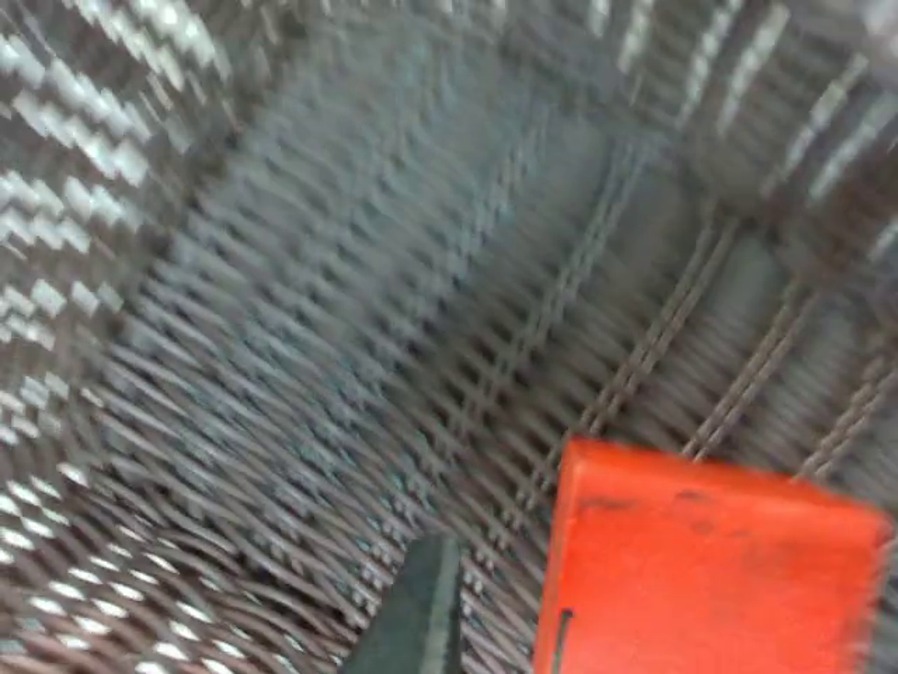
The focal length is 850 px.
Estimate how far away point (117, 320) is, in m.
0.20
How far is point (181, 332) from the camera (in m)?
0.20
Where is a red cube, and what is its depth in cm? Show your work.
Position in the image: (703, 567)
Opposite edges: (548, 554), (874, 602)
Size in pixels = sqrt((874 - 548)^2 + (602 - 554)^2) = 330 px
Actual size: about 5.2 cm
Distance = focal length * actual size / size in pixels = 850 * 5.2 / 330 = 13.4 cm
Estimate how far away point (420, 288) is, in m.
0.19
